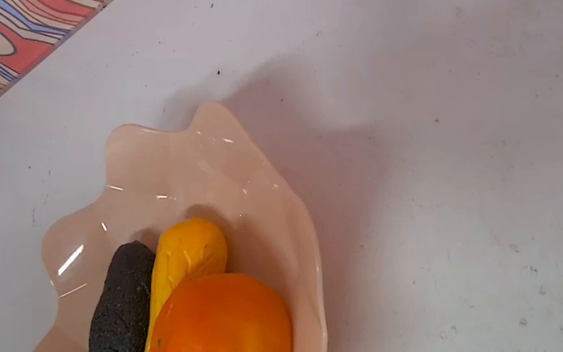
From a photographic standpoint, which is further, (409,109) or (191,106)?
(191,106)

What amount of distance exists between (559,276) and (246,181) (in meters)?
0.17

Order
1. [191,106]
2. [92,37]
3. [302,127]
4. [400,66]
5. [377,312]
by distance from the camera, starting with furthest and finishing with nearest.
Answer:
[92,37]
[191,106]
[302,127]
[400,66]
[377,312]

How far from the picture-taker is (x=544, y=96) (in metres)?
0.21

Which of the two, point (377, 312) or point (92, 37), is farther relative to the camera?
point (92, 37)

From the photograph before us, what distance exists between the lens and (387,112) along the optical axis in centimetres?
25.9

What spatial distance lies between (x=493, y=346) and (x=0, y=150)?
2.054ft

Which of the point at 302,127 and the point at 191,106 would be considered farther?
the point at 191,106

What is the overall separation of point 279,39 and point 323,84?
2.34 inches

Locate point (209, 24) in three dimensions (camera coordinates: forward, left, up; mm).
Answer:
(380, 64, 124)

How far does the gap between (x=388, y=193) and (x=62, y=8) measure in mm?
501

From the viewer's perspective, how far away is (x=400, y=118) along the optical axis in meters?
0.25

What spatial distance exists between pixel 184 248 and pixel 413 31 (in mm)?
187

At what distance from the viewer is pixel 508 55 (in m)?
0.23

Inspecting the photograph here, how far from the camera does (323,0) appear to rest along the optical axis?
309 mm

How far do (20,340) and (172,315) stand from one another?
0.33 meters

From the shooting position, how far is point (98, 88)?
46.8 cm

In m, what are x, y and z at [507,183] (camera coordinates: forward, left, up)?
(0.213, -0.109, -0.003)

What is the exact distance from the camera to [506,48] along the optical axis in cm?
22.7

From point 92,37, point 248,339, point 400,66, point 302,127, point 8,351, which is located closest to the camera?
point 248,339

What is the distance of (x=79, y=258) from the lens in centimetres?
32.7

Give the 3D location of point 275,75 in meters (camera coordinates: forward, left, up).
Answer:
(0.319, 0.005, 0.069)

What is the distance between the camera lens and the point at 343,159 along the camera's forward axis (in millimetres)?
269
